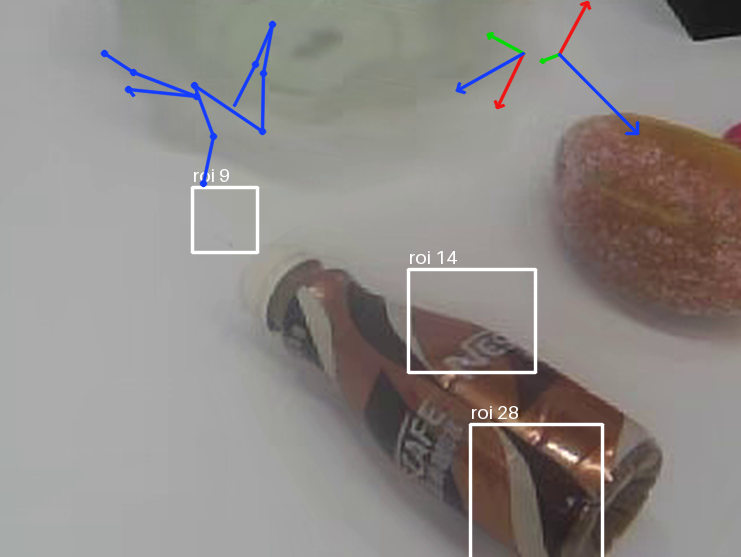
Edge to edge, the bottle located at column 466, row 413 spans 5.6 cm.
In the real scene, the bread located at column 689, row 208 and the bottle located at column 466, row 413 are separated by 13.0 cm, point to point.
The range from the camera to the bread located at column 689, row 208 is 42.1 cm.
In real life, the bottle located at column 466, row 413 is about 15.4 cm long.
